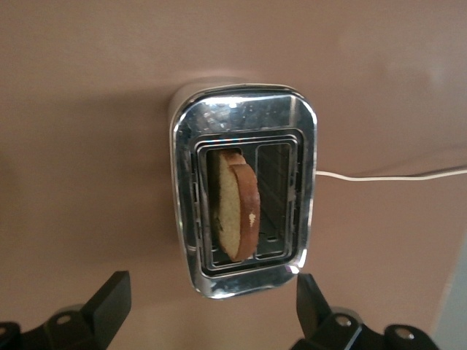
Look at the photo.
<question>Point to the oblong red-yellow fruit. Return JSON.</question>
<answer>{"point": null}</answer>
